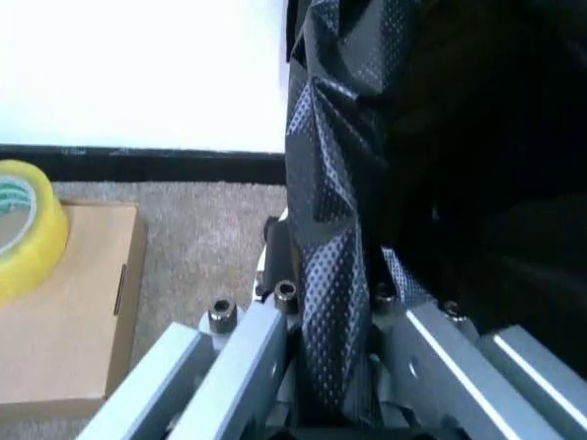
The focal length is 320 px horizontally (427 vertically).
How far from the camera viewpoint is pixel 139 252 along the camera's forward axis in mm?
425

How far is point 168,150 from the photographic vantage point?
0.47 m

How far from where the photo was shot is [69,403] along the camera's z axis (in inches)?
12.53

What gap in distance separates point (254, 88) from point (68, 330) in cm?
30.5

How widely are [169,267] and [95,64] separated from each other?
8.47 inches

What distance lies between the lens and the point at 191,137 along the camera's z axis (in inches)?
18.33

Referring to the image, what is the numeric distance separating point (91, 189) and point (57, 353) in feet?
0.71

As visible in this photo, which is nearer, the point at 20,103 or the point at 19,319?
the point at 19,319

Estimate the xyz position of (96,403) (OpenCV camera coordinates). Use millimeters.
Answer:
(-206, 144, 327)

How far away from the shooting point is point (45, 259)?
34.6 cm

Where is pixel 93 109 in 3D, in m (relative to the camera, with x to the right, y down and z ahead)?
(-0.267, -0.111, 0.416)

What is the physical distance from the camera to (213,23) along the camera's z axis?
364mm

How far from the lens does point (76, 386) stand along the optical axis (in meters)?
0.31

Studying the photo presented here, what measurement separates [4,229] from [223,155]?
27.7 centimetres

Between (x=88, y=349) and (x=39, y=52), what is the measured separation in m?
0.26

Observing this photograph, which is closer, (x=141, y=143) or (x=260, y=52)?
(x=260, y=52)

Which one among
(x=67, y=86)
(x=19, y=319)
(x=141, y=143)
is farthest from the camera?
(x=141, y=143)

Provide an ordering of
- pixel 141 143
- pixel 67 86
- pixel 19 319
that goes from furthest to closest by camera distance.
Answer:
pixel 141 143 > pixel 67 86 > pixel 19 319

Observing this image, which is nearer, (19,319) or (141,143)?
(19,319)

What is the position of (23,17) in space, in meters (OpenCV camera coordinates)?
(-0.292, -0.165, 0.334)

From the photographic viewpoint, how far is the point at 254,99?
0.44 metres

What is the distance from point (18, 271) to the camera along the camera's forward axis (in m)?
0.33

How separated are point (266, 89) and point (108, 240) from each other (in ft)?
0.82
